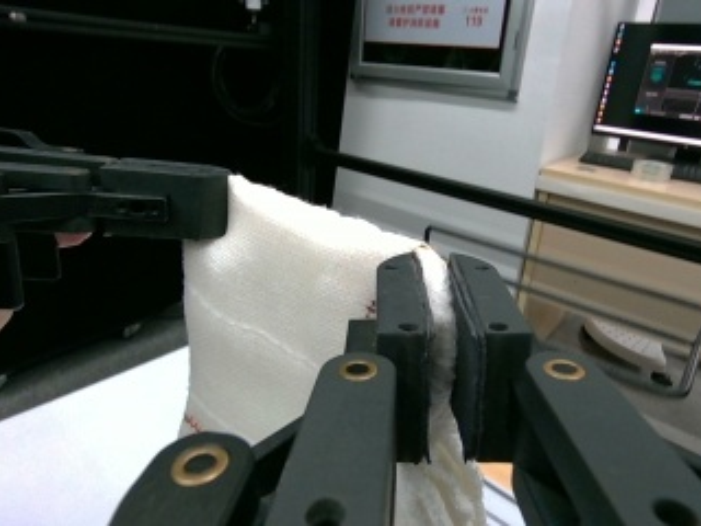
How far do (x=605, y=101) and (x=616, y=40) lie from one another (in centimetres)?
18.8

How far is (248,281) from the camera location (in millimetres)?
167

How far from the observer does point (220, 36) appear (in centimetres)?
133.5

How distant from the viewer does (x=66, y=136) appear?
123.7 cm

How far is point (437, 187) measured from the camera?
4.058 ft

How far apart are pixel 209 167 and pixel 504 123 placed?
52.31 inches

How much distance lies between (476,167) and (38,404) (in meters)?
1.490

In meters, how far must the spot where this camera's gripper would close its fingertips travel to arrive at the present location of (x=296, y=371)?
0.067

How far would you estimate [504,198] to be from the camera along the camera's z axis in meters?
1.106

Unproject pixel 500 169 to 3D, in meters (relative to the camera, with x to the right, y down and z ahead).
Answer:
(0.453, -0.280, 1.396)

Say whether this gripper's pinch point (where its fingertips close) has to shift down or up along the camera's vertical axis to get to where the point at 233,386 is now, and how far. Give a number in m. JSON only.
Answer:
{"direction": "down", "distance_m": 0.037}

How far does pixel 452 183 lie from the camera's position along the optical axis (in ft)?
3.965

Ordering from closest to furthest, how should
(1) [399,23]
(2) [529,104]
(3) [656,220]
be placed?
(3) [656,220], (2) [529,104], (1) [399,23]

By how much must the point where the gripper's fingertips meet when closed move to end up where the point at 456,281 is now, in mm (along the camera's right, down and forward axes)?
(5, -4, -9)

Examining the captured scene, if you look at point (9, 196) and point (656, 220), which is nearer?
point (9, 196)

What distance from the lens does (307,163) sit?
1.565 meters

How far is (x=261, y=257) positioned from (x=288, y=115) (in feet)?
4.718

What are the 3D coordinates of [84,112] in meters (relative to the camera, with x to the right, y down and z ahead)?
(-0.665, -0.377, 1.249)

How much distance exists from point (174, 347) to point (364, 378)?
1833 millimetres

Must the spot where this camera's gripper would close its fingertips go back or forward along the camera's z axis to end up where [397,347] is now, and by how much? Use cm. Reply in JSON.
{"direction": "back", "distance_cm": 3.3}

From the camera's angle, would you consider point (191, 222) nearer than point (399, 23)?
Yes

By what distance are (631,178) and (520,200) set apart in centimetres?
42.7

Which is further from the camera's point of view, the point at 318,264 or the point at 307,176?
the point at 307,176

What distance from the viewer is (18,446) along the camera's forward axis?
487mm

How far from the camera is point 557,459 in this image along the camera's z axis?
0.059 metres

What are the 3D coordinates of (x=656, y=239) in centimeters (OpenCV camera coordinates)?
(60.8, -4.6, 89.3)

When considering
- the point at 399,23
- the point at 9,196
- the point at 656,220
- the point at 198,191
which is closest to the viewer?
the point at 9,196
